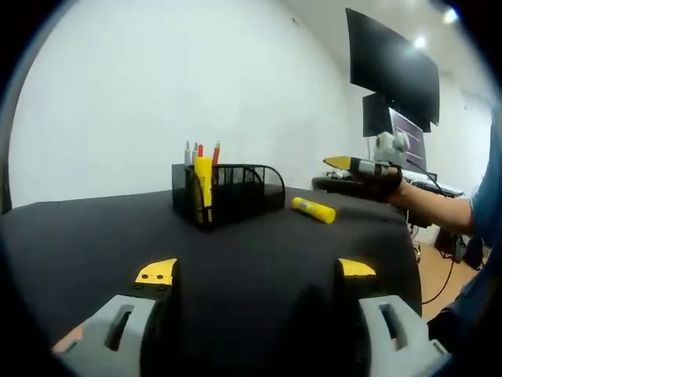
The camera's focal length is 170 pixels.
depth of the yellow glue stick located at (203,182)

262 mm

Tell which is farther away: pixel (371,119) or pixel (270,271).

Pixel (371,119)

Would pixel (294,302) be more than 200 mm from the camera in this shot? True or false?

False

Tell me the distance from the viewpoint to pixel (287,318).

91 mm

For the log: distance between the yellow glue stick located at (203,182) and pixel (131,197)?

333 mm

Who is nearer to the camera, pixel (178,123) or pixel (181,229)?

Pixel (181,229)

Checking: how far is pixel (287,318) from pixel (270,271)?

63 mm

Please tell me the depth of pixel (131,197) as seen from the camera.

409 mm

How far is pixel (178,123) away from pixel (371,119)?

1246 mm

